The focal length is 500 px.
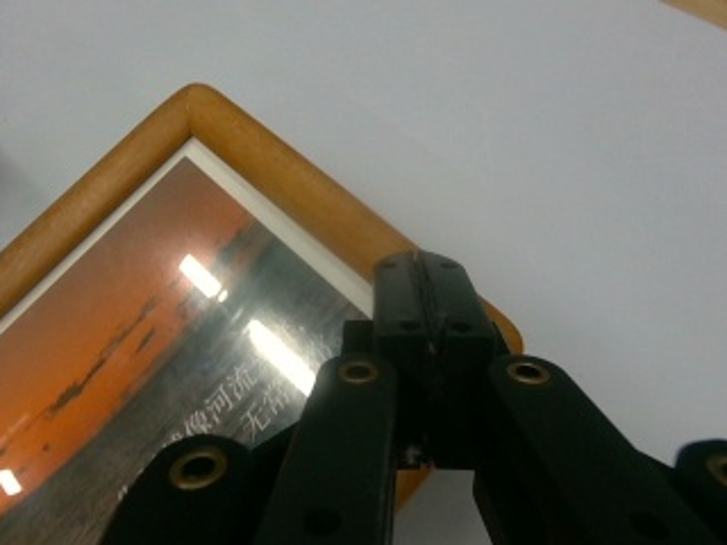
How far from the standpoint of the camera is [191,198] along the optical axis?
13.1cm

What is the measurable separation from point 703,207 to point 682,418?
0.093 m

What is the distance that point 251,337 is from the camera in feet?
0.327

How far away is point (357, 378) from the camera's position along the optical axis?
0.242ft

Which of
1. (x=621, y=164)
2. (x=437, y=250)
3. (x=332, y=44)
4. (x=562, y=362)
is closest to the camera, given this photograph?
(x=562, y=362)

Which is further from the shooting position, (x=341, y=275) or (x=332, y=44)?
(x=332, y=44)

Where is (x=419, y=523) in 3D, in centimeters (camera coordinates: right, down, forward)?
(1.6, 7.2, 14.2)

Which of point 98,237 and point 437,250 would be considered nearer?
point 98,237

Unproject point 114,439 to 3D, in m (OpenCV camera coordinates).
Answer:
(-0.048, 0.032, 0.095)

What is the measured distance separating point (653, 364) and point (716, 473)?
0.414ft

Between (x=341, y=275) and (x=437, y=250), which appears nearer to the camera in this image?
(x=341, y=275)

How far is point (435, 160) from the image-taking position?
21.1cm

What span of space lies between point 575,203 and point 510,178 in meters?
0.028

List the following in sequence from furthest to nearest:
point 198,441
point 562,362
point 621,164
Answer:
point 621,164, point 562,362, point 198,441

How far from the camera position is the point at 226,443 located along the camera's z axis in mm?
60

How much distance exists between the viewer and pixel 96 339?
0.122 m

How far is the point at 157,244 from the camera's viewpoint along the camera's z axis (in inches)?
5.07

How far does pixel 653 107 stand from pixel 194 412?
24.1cm

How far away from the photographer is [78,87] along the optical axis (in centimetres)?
23.0

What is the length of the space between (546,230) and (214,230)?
12.9 cm

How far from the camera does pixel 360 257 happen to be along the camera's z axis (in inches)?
4.05

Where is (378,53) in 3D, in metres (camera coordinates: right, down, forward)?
(0.007, -0.110, 0.247)
